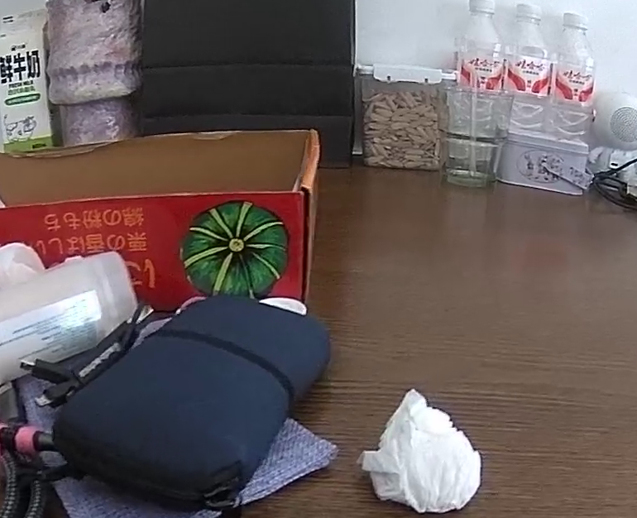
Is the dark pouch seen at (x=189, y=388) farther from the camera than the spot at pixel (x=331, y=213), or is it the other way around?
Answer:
The spot at pixel (x=331, y=213).
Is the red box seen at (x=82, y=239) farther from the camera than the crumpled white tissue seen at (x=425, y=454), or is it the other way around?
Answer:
The red box.
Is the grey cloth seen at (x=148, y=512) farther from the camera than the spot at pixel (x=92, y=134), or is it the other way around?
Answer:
The spot at pixel (x=92, y=134).
